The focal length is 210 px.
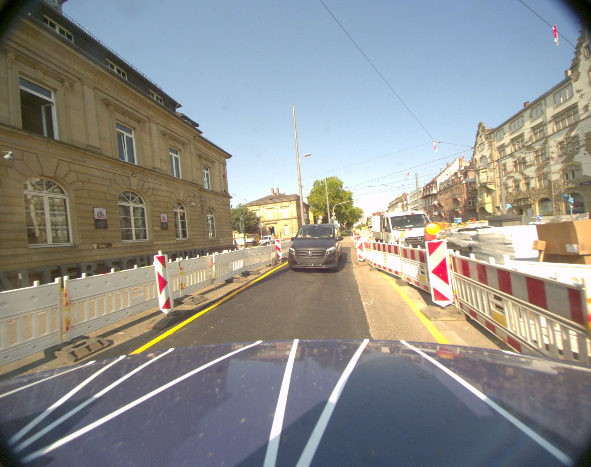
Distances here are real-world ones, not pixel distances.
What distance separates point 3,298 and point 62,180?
15.4ft

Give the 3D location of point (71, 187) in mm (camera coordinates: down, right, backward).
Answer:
(-2034, -9559, -8812)

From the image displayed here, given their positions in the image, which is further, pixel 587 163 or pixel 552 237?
pixel 587 163

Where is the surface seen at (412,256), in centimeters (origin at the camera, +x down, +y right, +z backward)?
(44, 251, -451)

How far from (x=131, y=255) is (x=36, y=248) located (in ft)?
11.1

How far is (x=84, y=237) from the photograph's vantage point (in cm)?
908

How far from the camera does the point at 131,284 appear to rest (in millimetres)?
4069

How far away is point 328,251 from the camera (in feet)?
26.0

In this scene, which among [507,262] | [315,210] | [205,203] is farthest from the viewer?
[315,210]

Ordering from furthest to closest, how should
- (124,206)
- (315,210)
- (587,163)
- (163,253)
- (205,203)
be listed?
(315,210) → (587,163) → (205,203) → (163,253) → (124,206)

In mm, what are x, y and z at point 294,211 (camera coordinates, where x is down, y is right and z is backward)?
(-5590, -387, -47305)

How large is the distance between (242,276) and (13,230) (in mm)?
7907

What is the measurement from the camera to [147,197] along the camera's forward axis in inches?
477

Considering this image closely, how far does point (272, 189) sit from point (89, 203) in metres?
46.3

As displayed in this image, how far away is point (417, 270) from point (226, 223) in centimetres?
1887

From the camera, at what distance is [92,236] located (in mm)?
9370

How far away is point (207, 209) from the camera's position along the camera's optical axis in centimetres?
1810

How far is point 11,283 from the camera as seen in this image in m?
7.04

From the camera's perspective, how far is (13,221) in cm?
719

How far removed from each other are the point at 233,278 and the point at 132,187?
28.6 ft

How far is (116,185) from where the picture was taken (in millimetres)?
10572

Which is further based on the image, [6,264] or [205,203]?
[205,203]
